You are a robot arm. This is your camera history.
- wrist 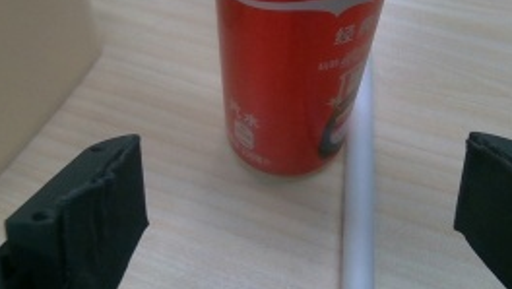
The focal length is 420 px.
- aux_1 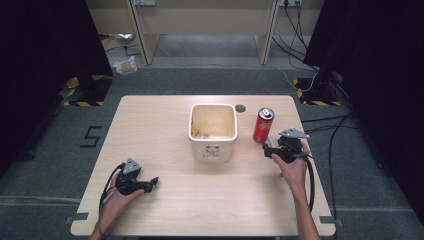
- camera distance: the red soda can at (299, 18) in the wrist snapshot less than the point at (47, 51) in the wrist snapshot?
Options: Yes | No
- Yes
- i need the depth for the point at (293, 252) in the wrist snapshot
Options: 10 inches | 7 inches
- 7 inches
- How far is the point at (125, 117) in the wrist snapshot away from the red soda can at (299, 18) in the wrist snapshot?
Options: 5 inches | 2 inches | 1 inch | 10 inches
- 5 inches
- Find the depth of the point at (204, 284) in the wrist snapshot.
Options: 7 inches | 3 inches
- 7 inches
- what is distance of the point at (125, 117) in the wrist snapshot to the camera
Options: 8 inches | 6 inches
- 8 inches
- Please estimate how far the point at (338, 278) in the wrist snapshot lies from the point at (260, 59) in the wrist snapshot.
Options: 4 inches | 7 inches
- 4 inches
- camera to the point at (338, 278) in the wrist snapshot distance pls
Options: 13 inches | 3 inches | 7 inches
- 7 inches
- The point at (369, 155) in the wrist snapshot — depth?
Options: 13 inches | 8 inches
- 8 inches
